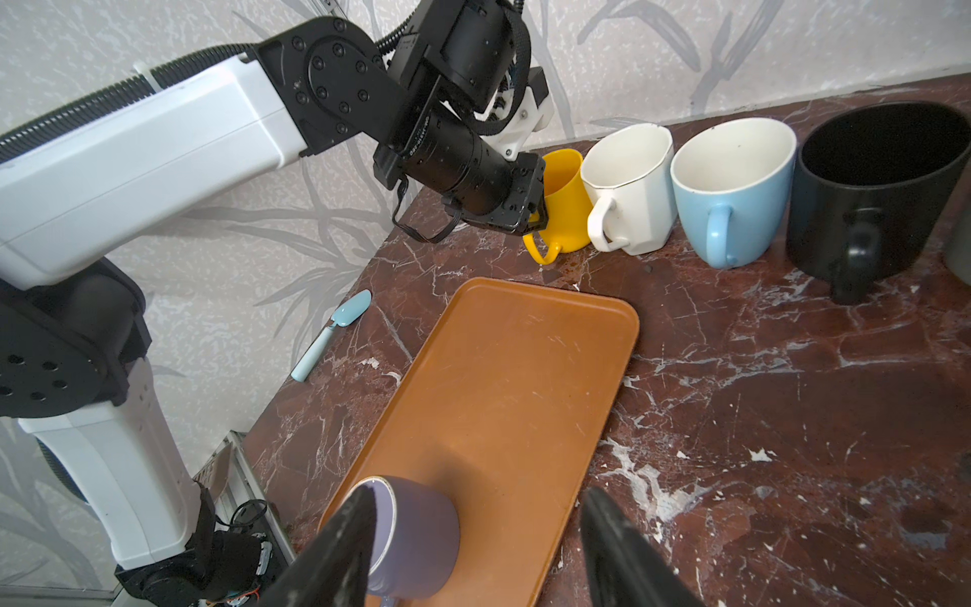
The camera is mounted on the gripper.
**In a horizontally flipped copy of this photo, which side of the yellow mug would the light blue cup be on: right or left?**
left

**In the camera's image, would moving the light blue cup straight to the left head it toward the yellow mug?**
yes

